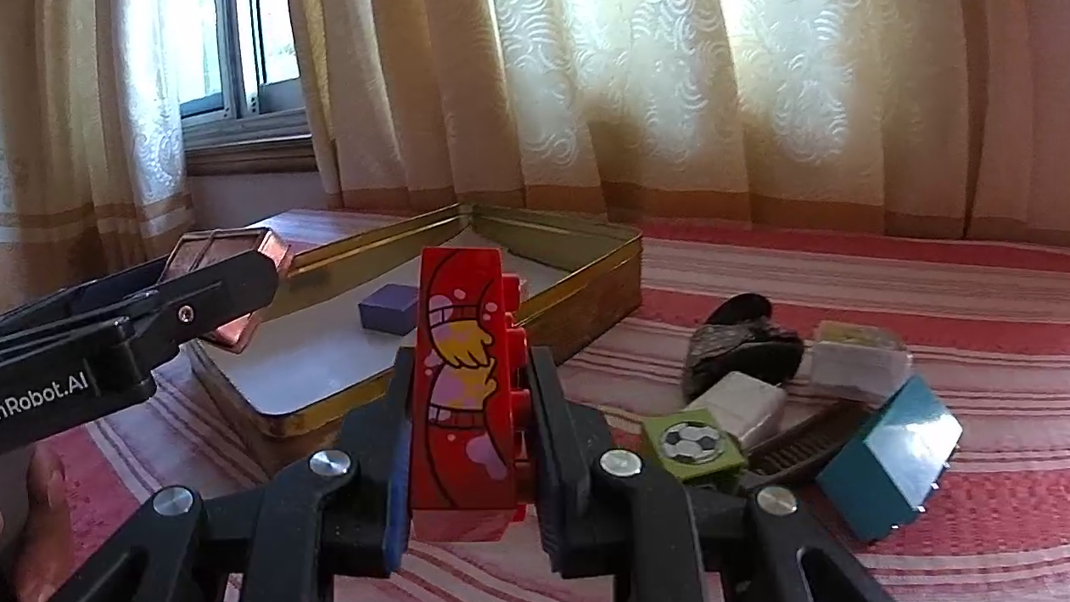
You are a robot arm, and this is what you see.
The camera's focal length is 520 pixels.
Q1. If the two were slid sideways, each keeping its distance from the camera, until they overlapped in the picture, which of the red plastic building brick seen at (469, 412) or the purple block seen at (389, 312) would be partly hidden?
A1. the purple block

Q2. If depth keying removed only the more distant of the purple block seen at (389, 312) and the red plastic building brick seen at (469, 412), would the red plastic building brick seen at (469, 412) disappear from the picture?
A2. no

